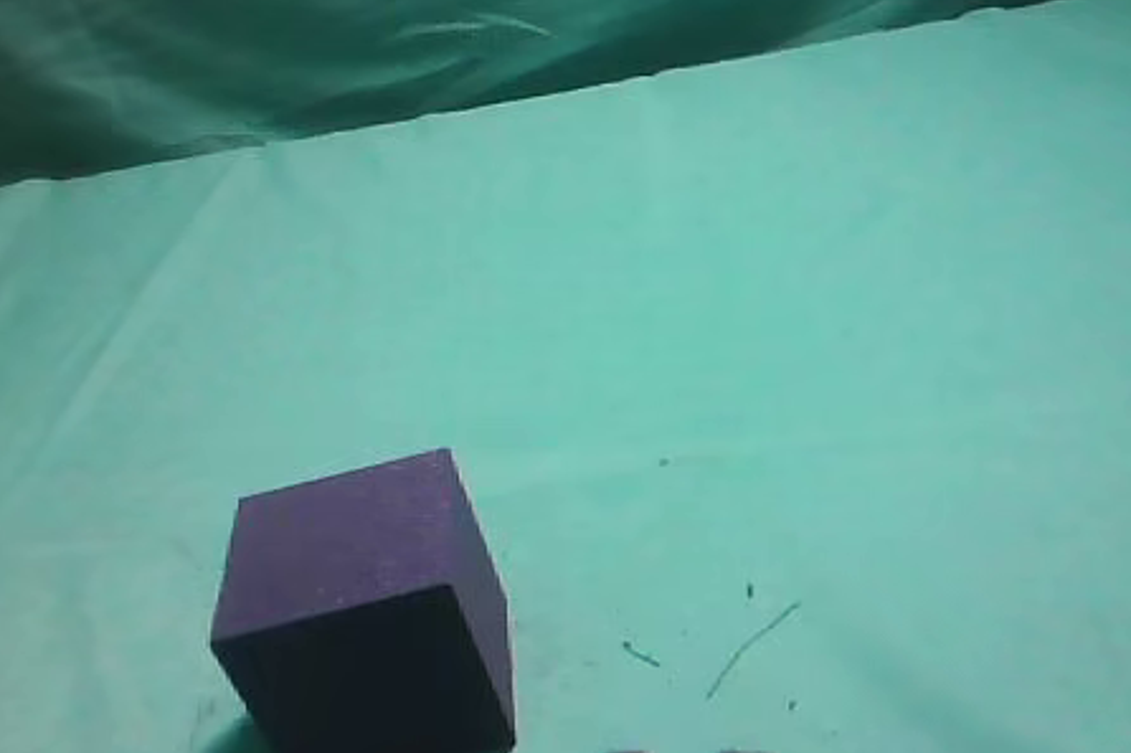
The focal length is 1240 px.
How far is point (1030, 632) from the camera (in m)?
0.31
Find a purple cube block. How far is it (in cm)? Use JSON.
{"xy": [361, 635], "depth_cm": 28.3}
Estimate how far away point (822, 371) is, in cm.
41.8
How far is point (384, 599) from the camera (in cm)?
27.8
